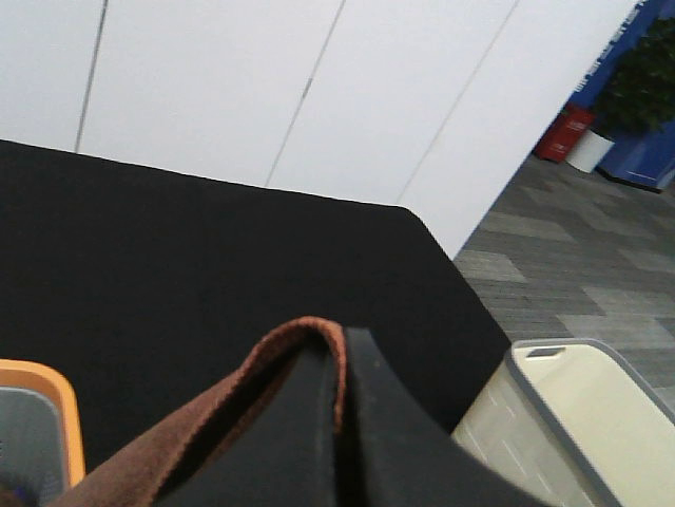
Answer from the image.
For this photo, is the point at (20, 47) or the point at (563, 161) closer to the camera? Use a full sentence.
Of the two, the point at (20, 47) and the point at (563, 161), the one nearest the camera is the point at (20, 47).

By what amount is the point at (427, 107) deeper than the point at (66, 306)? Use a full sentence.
Depth-wise, the point at (427, 107) exceeds the point at (66, 306) by 54.0cm.

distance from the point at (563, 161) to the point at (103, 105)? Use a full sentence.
distance from the point at (563, 161) to the point at (103, 105) is roughly 526.5cm

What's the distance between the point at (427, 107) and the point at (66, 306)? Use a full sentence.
Measured in 3D, the distance from the point at (427, 107) to the point at (66, 306) is 90.4cm.

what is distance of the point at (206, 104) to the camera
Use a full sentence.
The distance from the camera to the point at (206, 104) comes out to 106.1cm.

